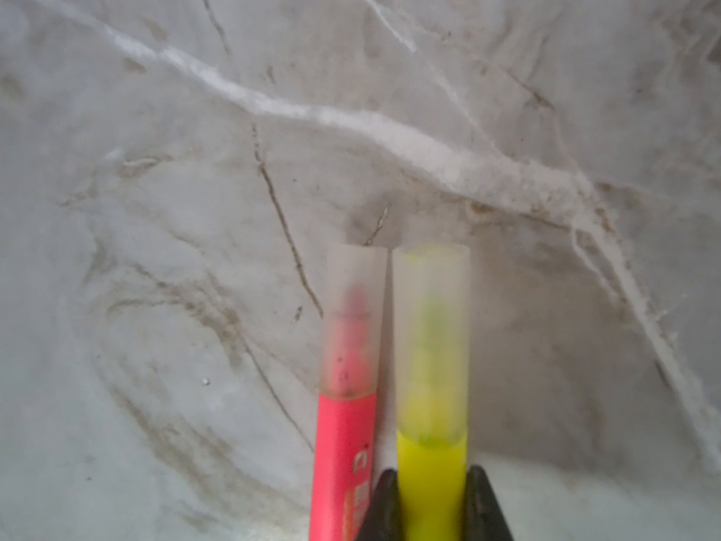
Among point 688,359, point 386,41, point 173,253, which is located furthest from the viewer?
point 173,253

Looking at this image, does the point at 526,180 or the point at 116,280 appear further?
the point at 116,280

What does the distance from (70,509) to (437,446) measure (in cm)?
13.6

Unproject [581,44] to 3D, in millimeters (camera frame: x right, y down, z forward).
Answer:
(55, -53, 90)

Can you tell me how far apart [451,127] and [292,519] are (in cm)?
11.4

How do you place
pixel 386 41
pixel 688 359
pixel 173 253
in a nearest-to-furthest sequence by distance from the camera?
1. pixel 688 359
2. pixel 386 41
3. pixel 173 253

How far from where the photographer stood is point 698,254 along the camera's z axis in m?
0.084

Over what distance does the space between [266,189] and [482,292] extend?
0.220 ft

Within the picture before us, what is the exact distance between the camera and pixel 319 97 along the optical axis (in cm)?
11.4

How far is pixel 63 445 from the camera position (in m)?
0.150

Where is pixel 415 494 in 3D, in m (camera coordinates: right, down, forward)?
(0.011, 0.039, 0.076)

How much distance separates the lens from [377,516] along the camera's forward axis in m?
0.076

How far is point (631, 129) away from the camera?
0.087 metres

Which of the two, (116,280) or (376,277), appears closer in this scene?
(376,277)

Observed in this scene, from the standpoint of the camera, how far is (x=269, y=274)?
0.122m

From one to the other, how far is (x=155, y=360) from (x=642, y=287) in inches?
5.54

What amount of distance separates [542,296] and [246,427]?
0.303 feet

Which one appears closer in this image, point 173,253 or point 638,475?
point 638,475

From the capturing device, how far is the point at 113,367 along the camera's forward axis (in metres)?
0.142

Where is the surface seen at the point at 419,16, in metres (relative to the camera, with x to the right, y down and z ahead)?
(0.016, -0.063, 0.103)

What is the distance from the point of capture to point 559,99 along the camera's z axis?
0.093m

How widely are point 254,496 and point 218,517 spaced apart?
0.047 ft

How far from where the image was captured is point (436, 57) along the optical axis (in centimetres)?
10.3
